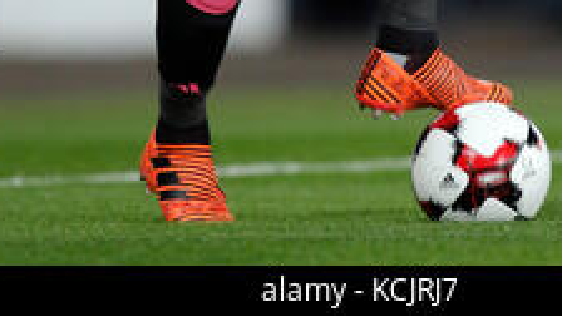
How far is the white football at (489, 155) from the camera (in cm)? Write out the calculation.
Opposite edges: (411, 162), (552, 162)
True size: about 32.8 cm
Apparent size = 552 - 411 = 141 px
Focal length: about 4800 px
Depth = focal length * true size / apparent size = 4800 * 32.8 / 141 = 1116.6 cm
